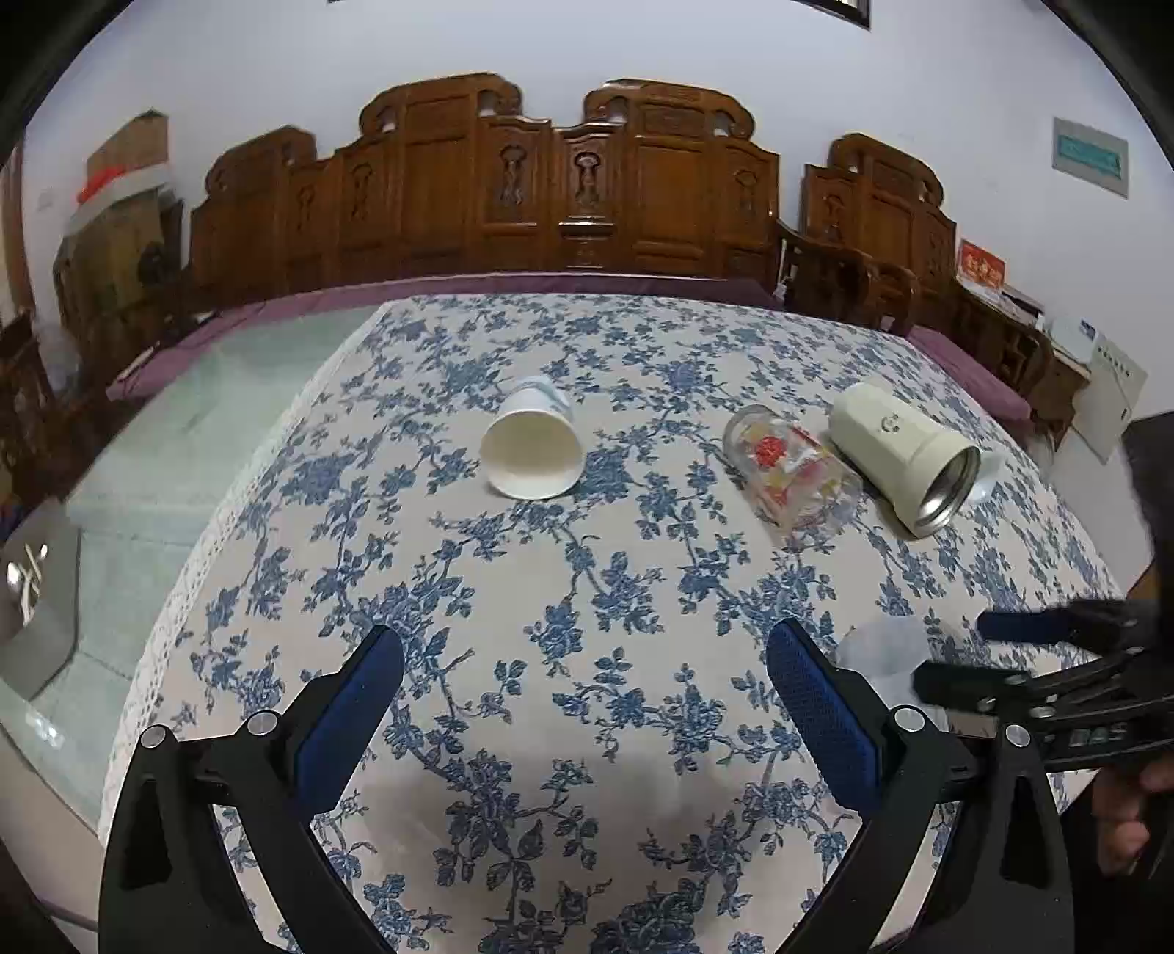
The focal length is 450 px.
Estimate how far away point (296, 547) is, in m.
0.270
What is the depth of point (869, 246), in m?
1.143
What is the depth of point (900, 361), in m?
0.607
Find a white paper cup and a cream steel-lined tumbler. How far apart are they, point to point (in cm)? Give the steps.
White paper cup: pixel (533, 448), depth: about 29.9 cm
Cream steel-lined tumbler: pixel (907, 459), depth: about 28.0 cm
Difference across the image: about 28.0 cm
Depth difference = 29.9 - 28.0 = 1.9 cm
Straight-line distance = sqrt(difference across the image^2 + depth difference^2) = sqrt(28.0^2 + 1.9^2) = 28.1 cm
